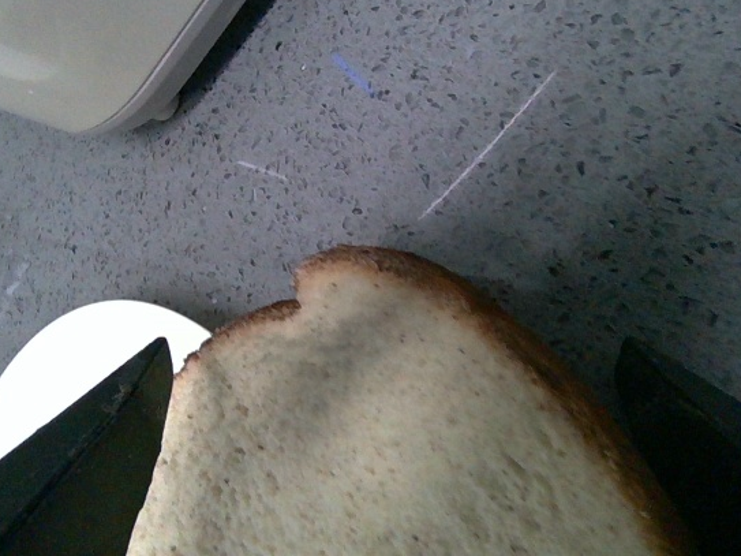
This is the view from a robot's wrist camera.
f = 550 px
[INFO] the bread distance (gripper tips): 10 millimetres
